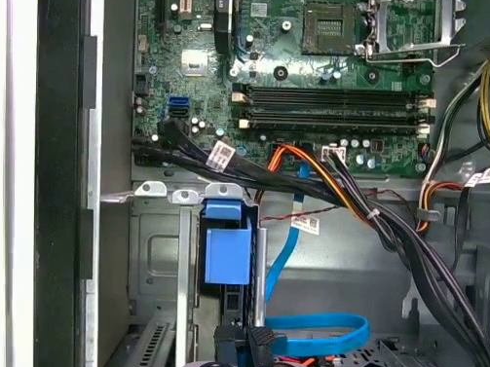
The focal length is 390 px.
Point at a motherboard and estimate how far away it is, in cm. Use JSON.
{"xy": [252, 49], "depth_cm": 31.8}
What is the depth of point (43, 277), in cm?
16.8
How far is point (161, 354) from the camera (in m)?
0.27
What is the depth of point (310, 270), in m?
0.34
